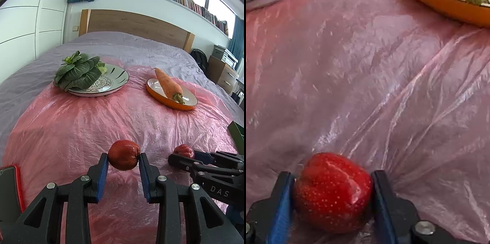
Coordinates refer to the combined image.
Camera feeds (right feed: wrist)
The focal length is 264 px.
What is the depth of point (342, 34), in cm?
18.1
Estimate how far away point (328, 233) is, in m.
0.107
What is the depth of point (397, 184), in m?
0.111
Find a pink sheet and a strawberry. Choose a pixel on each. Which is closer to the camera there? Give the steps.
Pink sheet: at (424, 89), depth ≈ 13.6 cm
Strawberry: at (333, 198), depth ≈ 9.9 cm
Compare the depths: 9.9 < 13.6
Closer: strawberry
